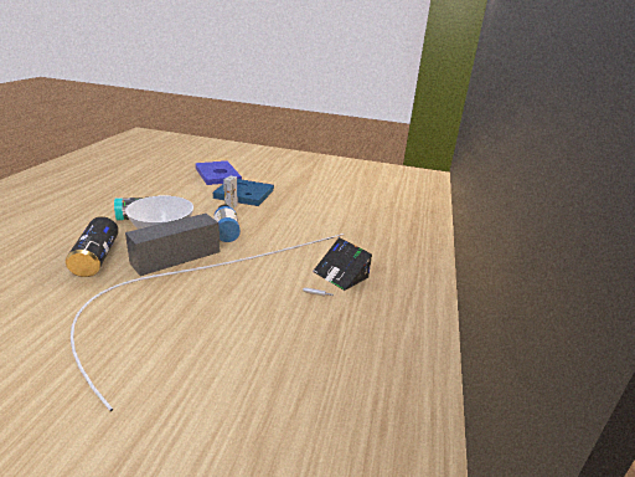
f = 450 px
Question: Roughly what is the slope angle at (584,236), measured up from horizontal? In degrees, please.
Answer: 90°

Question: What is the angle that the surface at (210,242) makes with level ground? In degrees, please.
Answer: 90°

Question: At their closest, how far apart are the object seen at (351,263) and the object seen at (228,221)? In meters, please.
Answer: 0.17 m

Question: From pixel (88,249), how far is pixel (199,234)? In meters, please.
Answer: 0.18 m

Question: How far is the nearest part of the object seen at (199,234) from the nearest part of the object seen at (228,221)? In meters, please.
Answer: 0.01 m

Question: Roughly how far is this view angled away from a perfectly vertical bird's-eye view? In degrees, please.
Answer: 62°

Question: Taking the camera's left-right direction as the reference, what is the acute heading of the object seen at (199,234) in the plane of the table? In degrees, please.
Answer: 40°

